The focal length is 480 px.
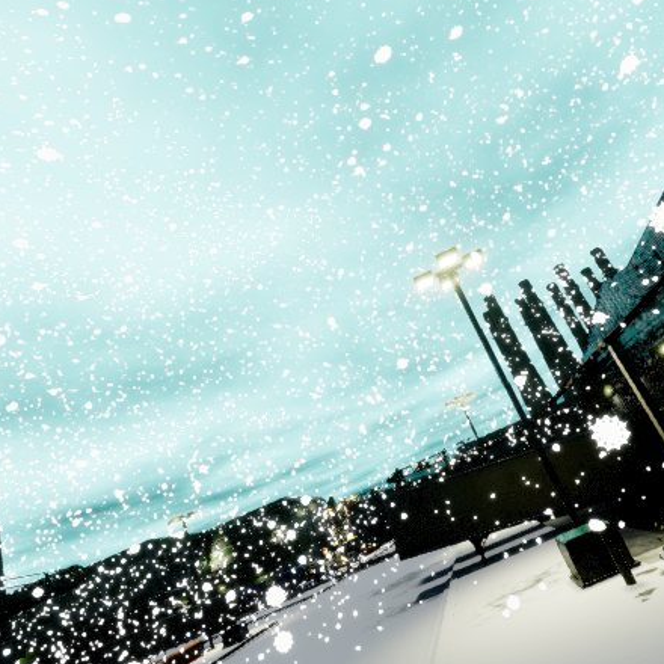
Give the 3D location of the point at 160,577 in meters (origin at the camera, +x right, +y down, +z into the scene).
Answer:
(-25.06, 36.80, 74.92)

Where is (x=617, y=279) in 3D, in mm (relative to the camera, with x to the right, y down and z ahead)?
(15030, -2700, 23813)

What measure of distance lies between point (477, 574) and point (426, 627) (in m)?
4.72

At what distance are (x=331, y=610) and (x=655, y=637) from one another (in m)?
28.3

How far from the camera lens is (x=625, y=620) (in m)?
7.85

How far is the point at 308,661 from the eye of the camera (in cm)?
1810

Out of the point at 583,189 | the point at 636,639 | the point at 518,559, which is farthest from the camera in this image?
the point at 518,559

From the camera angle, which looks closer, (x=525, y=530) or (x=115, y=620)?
(x=525, y=530)

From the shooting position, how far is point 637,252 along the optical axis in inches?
859

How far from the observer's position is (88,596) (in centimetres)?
7625

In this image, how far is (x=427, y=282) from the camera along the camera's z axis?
16148 mm

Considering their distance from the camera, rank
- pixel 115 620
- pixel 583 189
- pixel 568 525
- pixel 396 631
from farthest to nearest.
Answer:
pixel 115 620, pixel 568 525, pixel 396 631, pixel 583 189

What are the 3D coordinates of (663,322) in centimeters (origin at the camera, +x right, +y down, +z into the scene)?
(1567, -44, 2121)

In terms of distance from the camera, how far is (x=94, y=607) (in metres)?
75.5

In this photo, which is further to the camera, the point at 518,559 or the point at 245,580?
the point at 245,580

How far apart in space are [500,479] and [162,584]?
230 ft

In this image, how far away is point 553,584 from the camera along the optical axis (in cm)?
1228

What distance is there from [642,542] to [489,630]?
26.0ft

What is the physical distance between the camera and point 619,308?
24917 millimetres

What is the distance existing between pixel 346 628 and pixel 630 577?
1579 cm

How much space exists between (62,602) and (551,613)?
87960 mm

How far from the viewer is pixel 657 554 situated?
11689mm
